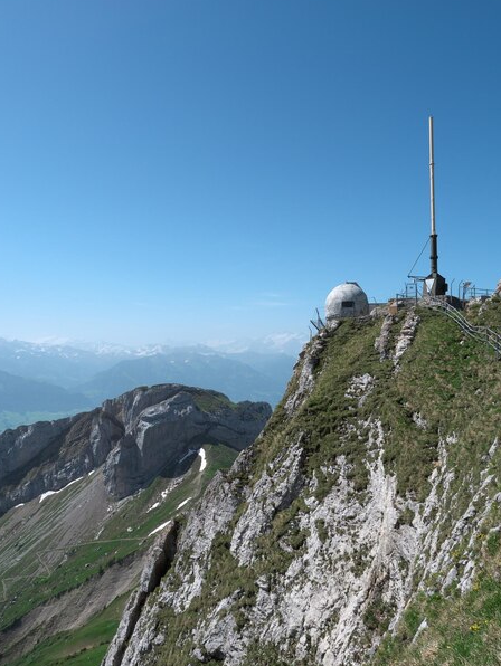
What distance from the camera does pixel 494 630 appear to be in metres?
10.1

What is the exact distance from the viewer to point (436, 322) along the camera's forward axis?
1521 inches

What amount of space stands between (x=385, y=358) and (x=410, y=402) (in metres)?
7.49

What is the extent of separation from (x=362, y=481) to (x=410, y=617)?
43.1 ft

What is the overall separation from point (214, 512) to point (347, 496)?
14901mm

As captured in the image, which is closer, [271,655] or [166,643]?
[271,655]

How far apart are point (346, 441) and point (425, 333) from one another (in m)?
12.2

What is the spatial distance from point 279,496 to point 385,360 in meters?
14.5

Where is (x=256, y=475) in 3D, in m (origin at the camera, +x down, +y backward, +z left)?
(12.86, -39.46, -0.57)

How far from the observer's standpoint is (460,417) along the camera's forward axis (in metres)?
26.5

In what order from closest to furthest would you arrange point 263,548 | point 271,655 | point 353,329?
point 271,655
point 263,548
point 353,329

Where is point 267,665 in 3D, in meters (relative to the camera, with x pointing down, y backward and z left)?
(19.16, -25.22, -1.00)

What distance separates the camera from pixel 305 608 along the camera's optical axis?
1022 inches

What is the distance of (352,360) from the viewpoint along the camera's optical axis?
40.5 m

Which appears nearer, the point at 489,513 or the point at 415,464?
the point at 489,513

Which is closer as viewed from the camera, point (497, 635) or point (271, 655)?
point (497, 635)

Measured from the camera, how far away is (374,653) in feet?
62.8

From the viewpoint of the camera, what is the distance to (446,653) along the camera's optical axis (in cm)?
1108

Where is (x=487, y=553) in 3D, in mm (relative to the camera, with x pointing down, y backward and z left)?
(7345, -14575, -7859)

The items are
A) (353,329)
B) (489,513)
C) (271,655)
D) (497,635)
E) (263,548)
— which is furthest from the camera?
(353,329)

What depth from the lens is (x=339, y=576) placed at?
25.7 metres

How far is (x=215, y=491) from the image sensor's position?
4151cm

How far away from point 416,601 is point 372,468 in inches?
493
